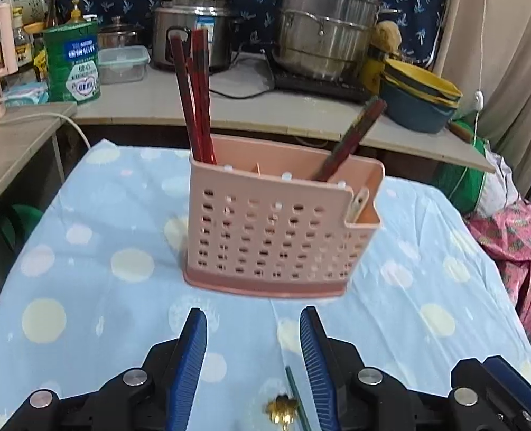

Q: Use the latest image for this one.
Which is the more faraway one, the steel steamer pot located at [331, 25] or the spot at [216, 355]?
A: The steel steamer pot located at [331, 25]
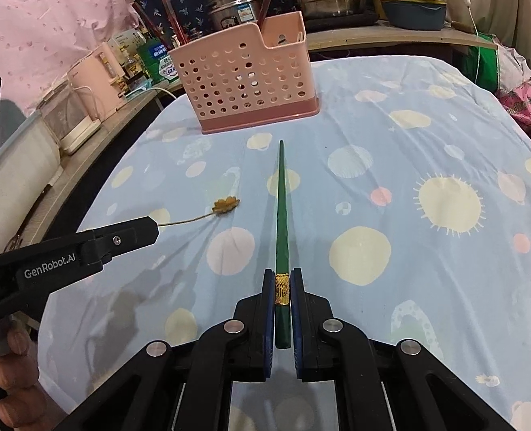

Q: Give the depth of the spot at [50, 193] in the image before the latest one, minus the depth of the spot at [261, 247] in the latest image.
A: 17.3 inches
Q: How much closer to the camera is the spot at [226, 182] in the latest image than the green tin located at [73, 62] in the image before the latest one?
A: 10.5 inches
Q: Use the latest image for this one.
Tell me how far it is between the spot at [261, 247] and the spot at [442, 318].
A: 5.8 inches
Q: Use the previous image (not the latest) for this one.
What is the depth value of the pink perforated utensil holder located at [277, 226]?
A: 11.2 inches
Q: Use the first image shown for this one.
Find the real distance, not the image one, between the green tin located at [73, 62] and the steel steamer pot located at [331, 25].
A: 23.5 inches
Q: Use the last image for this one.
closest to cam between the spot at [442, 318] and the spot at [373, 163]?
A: The spot at [442, 318]
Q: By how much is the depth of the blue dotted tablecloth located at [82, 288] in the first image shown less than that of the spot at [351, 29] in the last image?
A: 12.4 inches
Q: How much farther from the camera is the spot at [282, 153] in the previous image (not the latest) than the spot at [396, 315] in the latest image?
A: 6.9 inches
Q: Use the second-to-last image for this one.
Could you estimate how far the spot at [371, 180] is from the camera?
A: 13.0 inches
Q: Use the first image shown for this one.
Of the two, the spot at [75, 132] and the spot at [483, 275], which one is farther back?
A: The spot at [75, 132]
